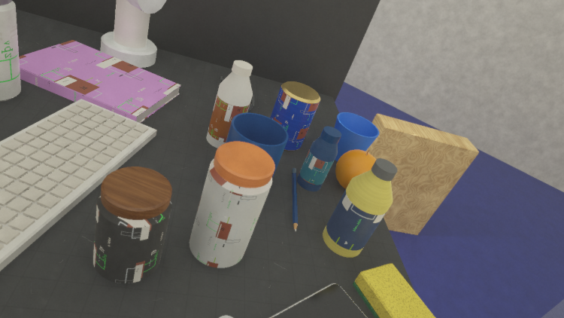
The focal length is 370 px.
<question>I'd like to know the distance between the can at (295,111) and pixel (26,57).
A: 141.9 cm
B: 80.5 cm
C: 25.9 cm
D: 45.7 cm</question>
<answer>D</answer>
<question>I'd like to know the distance between the jar at (231,203) and the book at (97,79).
A: 42.0 cm
B: 145.5 cm
C: 78.1 cm
D: 22.5 cm</question>
<answer>A</answer>
<question>I'd like to know the distance between pixel (413,132) and the cup at (353,138).
A: 106.4 cm
B: 36.2 cm
C: 62.1 cm
D: 182.3 cm</question>
<answer>A</answer>
<question>I'd like to know the distance between pixel (422,169) and pixel (244,186).
A: 282.9 cm
B: 83.7 cm
C: 153.8 cm</question>
<answer>C</answer>
<question>I'd like to know the distance between pixel (107,142) and pixel (351,243).
A: 17.4 cm
B: 36.6 cm
C: 76.9 cm</question>
<answer>B</answer>
<question>If I'm looking through this camera, how far away is the jar at (231,203)?
A: 17.4 cm
B: 37.7 cm</question>
<answer>B</answer>
<question>Which sits further from the lens, the can at (295,111) or pixel (244,186)?
A: the can at (295,111)
B: pixel (244,186)</question>
<answer>A</answer>
